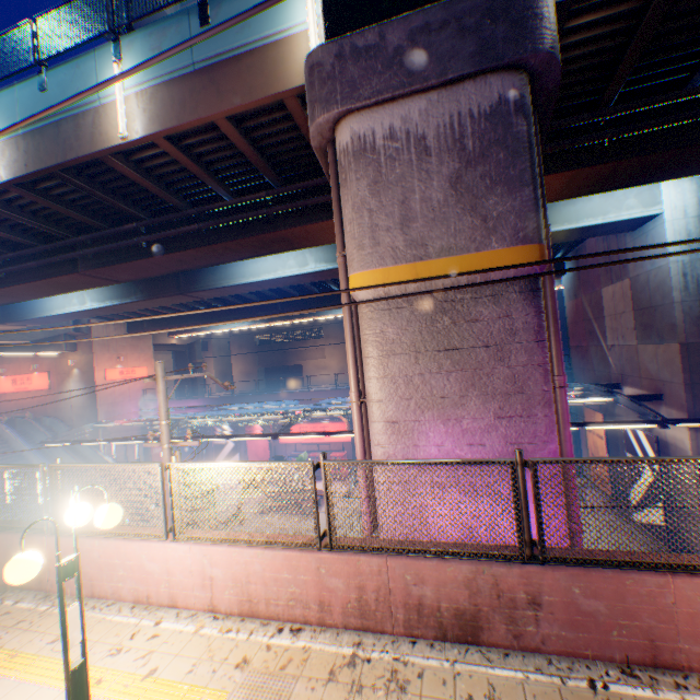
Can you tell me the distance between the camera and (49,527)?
604 centimetres

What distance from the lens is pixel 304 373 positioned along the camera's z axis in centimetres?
5200

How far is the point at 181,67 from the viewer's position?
8047mm

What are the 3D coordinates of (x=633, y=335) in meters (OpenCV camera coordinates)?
(12.79, -0.67, 15.77)

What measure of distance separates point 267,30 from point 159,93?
9.72 feet

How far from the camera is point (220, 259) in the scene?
13547mm

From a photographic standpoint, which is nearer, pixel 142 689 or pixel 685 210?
pixel 142 689

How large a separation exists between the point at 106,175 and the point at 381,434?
10978mm

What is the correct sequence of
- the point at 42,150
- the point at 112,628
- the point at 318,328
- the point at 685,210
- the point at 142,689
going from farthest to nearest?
the point at 318,328 → the point at 685,210 → the point at 42,150 → the point at 112,628 → the point at 142,689

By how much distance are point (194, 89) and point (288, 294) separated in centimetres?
2137

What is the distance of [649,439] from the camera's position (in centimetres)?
1372

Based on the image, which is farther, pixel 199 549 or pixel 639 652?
pixel 199 549

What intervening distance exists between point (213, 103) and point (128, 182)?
14.9 feet

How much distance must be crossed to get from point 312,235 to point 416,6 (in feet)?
22.0

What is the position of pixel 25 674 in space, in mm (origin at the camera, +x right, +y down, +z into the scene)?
(-4101, 4101, 4426)

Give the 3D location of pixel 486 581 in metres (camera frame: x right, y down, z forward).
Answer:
(1.62, 2.74, 4.15)

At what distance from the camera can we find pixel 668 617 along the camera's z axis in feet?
12.0

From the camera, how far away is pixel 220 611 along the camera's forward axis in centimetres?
515

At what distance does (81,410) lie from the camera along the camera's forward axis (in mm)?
30859

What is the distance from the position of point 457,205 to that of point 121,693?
789 cm

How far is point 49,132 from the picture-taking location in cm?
921

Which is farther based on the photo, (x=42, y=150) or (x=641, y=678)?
(x=42, y=150)

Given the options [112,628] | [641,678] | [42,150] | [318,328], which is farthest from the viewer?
[318,328]
